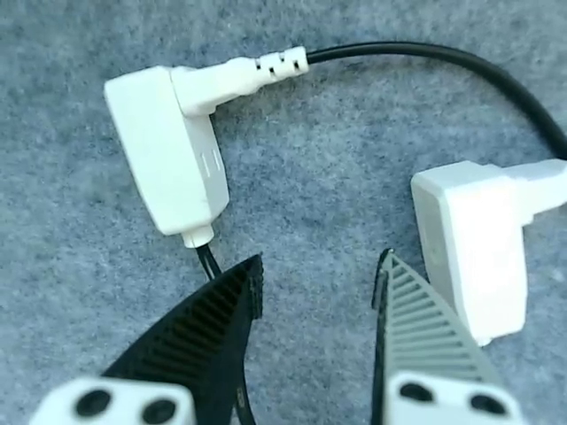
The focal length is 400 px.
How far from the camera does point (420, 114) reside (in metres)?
0.129

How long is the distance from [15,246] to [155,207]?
9.3 centimetres

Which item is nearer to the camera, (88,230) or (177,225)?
(177,225)

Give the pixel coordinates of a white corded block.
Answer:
[169, 150]

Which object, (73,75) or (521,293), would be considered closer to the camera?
(521,293)

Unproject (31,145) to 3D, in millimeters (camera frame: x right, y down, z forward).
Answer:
(-98, -26, 156)

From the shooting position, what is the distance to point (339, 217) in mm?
144

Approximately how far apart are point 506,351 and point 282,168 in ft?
0.348

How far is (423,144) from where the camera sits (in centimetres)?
13.1

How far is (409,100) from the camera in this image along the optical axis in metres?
0.128

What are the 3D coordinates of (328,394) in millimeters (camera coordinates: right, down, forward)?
(19, 77, 170)

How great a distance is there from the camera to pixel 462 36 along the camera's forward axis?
0.119m

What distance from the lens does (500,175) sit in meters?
0.109

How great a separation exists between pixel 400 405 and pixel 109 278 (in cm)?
13.7

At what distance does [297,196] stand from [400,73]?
2.07 inches

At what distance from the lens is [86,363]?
0.189 metres

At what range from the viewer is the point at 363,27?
0.123 metres

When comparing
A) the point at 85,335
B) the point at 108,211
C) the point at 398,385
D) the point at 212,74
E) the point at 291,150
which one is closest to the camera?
the point at 398,385
